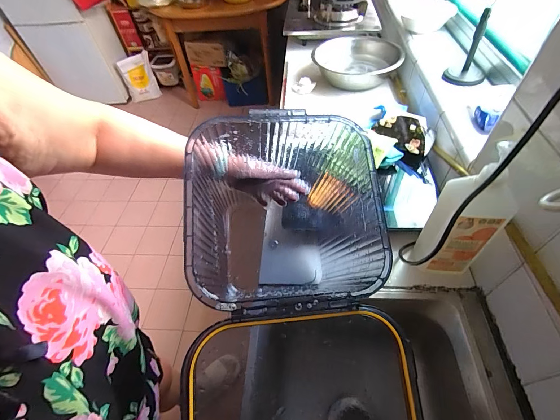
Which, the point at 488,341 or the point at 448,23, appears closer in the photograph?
the point at 488,341

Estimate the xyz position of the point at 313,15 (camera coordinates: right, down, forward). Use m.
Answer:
(0.165, -0.956, 1.425)

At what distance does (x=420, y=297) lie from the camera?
563 mm

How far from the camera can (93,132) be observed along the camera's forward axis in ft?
1.263

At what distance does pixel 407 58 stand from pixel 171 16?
1.620 m

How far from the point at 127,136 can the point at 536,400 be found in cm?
73.3

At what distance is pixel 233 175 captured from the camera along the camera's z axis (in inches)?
20.37

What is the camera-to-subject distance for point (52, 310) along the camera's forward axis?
23.0 centimetres

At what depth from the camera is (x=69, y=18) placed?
207.6 centimetres

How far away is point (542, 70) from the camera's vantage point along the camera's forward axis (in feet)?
1.452

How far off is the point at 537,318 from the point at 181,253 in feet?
4.942

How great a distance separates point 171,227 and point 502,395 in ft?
5.401

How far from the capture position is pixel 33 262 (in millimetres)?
223

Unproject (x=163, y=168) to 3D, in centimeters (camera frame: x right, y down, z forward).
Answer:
(-18.2, -6.5, 45.3)

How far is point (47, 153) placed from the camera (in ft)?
1.029

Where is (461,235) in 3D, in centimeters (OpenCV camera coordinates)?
(31.4, 4.4, 48.7)

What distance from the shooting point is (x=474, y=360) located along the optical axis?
49.1cm

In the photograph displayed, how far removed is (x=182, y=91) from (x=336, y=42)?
6.108ft

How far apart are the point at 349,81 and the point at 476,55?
0.371 m

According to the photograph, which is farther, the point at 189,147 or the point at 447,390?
the point at 447,390

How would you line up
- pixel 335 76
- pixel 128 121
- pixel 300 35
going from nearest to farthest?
pixel 128 121 < pixel 335 76 < pixel 300 35

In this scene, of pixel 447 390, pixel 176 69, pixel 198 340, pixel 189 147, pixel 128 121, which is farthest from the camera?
pixel 176 69

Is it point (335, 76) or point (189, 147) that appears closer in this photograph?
point (189, 147)
